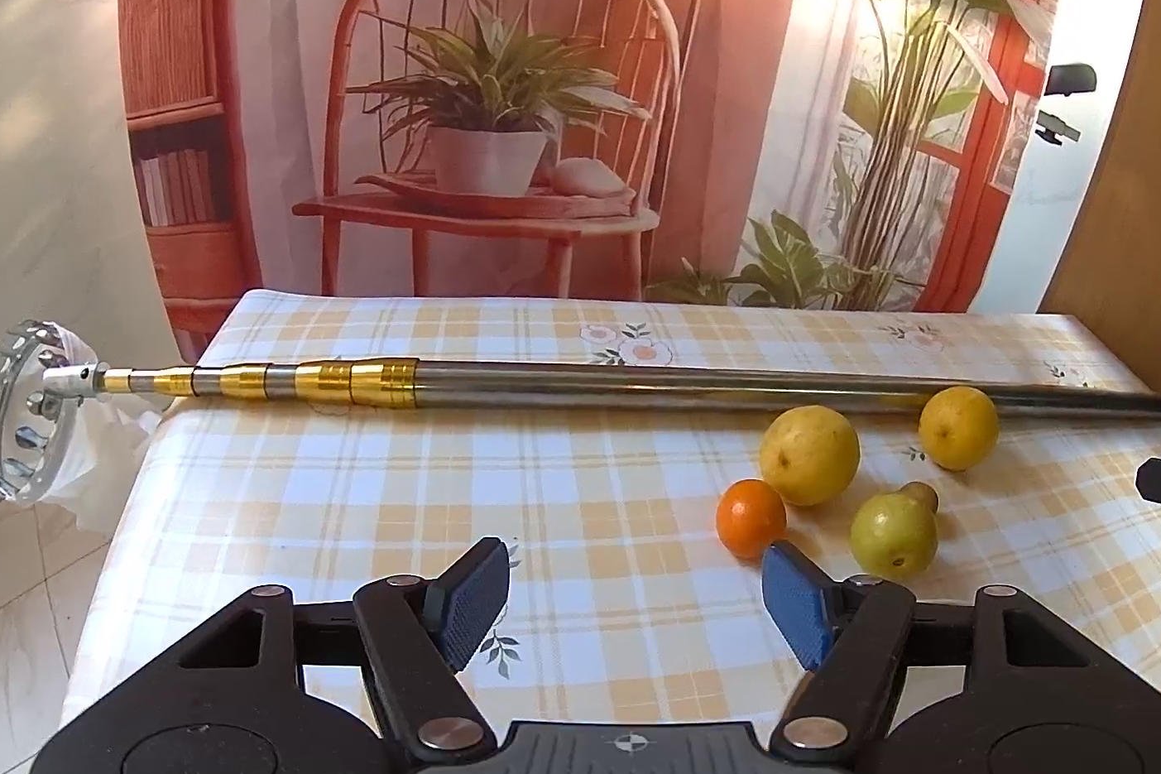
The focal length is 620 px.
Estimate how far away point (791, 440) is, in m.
0.316
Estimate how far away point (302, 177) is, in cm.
65.9
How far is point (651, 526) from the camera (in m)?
0.320
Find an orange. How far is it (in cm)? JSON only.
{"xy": [751, 515], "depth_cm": 29.7}
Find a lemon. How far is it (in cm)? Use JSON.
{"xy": [811, 444], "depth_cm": 31.2}
